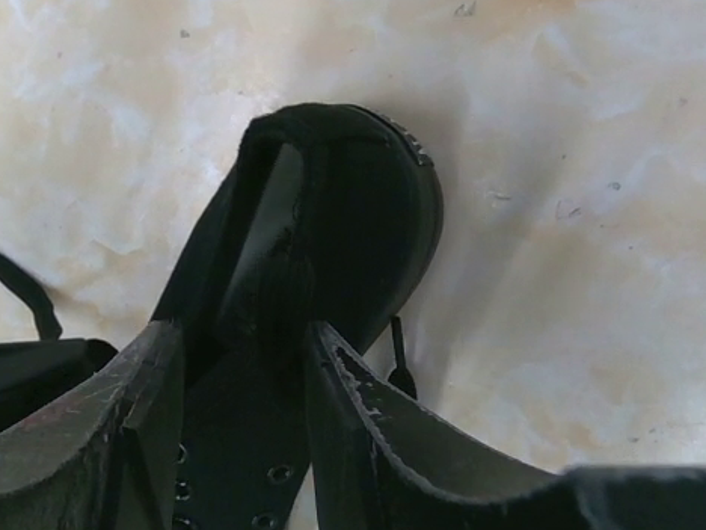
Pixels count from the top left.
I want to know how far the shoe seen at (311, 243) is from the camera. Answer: Looking through the camera, the shoe seen at (311, 243) is about 15.8 cm away.
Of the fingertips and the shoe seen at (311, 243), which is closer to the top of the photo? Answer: The shoe seen at (311, 243) is nearer the top of the photo than the fingertips.
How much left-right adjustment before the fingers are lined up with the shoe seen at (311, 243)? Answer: Seen from the wrist camera, the shoe seen at (311, 243) is offset from the fingertips by 1.7 cm right.
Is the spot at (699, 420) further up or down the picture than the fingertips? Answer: In the picture, the spot at (699, 420) appears further down.
